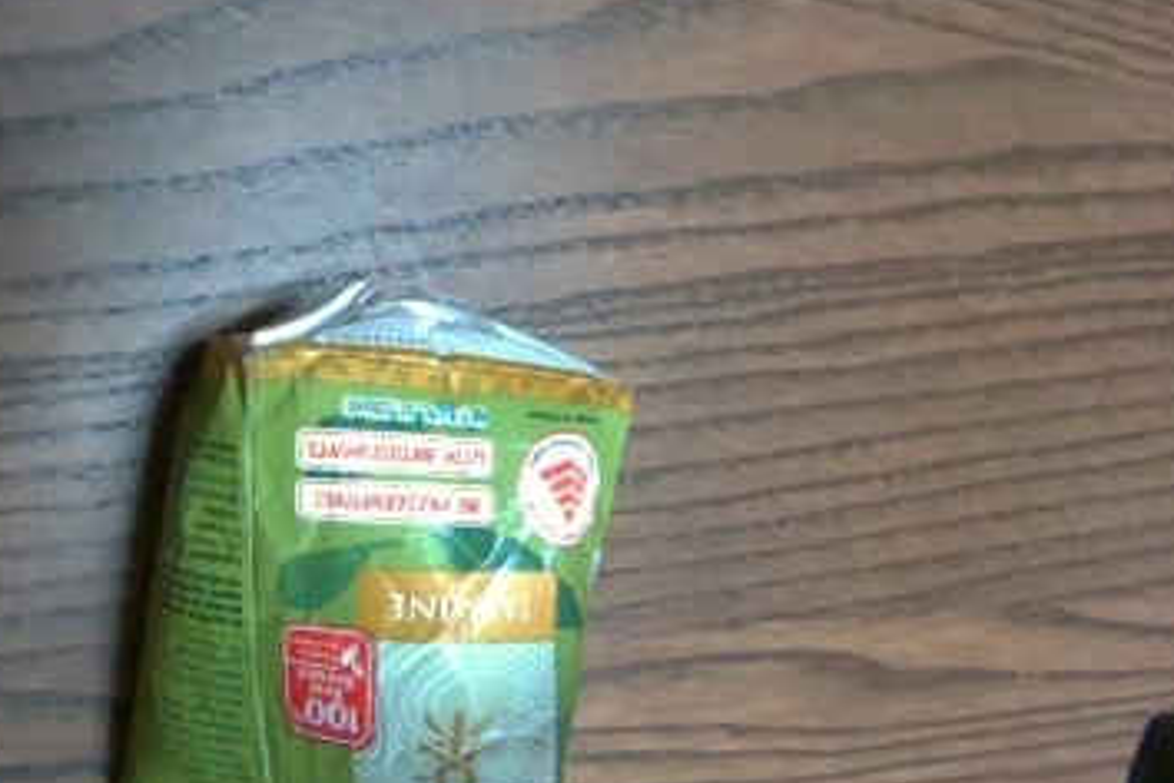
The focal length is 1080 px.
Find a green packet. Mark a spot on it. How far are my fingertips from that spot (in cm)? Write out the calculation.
Where the fingertips would meet: at (528, 776), depth ≈ 9.5 cm
Green packet: at (396, 459), depth ≈ 13.1 cm
Ahead = object depth − fingertip depth = 13.1 − 9.5 = 3.6 cm
Right of the fingertips ≈ -1.6 cm
Down from the fingertips ≈ -2.6 cm
Straight-line distance = √(ahead² + right² + down²) = √(3.6² + (-1.6)² + (-2.6)²) = 4.7 cm
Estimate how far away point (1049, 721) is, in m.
0.25
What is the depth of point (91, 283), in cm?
15.8
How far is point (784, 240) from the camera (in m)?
0.21
